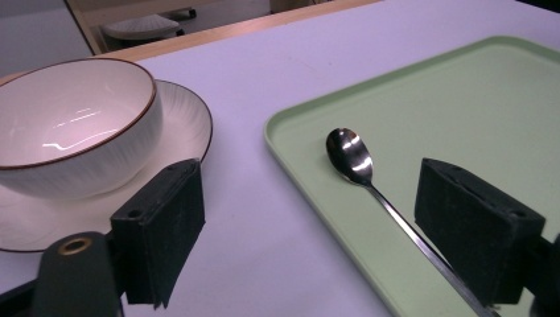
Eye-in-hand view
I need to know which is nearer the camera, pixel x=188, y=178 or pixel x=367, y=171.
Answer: pixel x=188, y=178
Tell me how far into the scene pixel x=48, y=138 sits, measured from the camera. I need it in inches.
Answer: 8.3 inches
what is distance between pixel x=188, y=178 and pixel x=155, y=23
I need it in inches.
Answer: 73.3 inches
